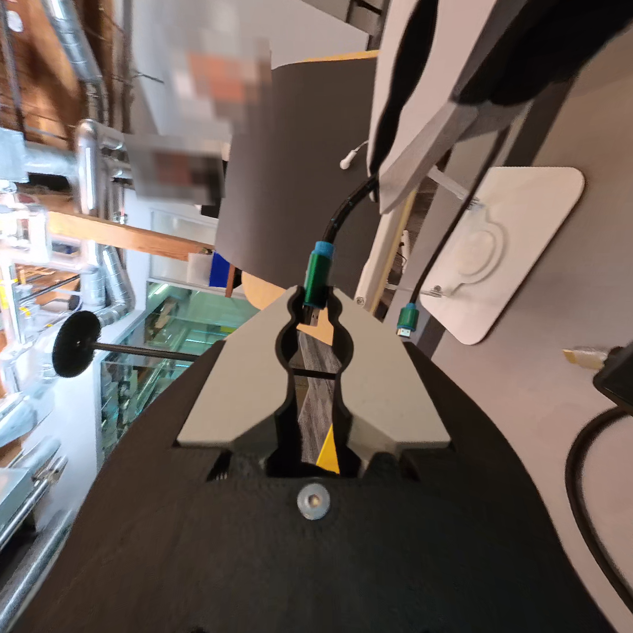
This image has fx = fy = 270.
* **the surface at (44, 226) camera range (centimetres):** 201
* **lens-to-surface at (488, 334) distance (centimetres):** 35
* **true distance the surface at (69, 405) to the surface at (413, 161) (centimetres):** 411
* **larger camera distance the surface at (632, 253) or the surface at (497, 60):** surface at (632, 253)
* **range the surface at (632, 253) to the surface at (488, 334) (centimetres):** 15
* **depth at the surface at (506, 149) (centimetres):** 37
